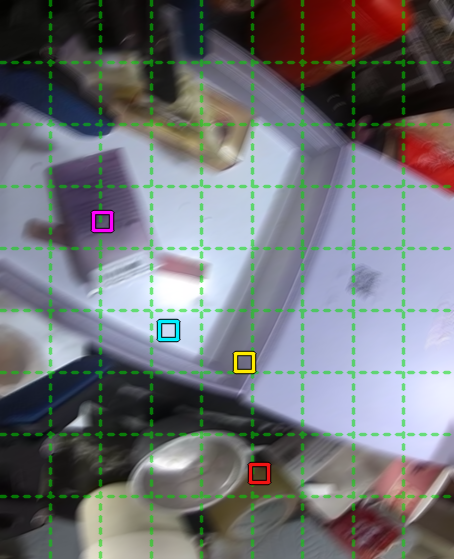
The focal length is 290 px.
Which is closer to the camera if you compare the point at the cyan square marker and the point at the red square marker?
It looks like the point at the cyan square marker is nearer.
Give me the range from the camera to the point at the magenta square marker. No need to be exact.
Roughly 7 in.
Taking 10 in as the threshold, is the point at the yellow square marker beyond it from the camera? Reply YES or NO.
NO
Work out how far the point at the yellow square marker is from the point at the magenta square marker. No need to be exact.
Straight line: 5 in.
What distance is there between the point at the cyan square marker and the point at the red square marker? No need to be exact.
Straight line: 8 in.
